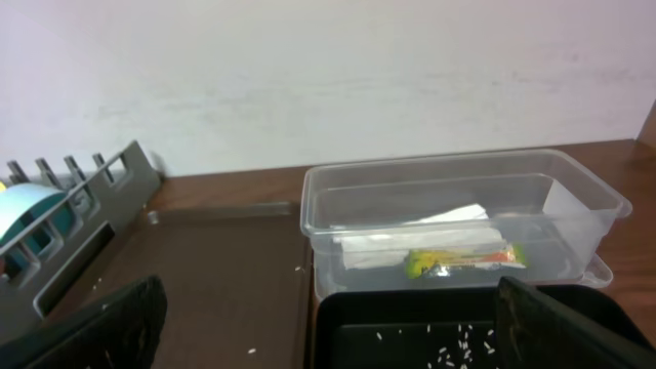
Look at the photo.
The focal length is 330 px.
jaw tips to the black tray located at (363,316) forward along the gripper's axis ... 7 inches
end effector centering move for the black tray located at (363,316) ... 2 inches to the right; 8 inches down
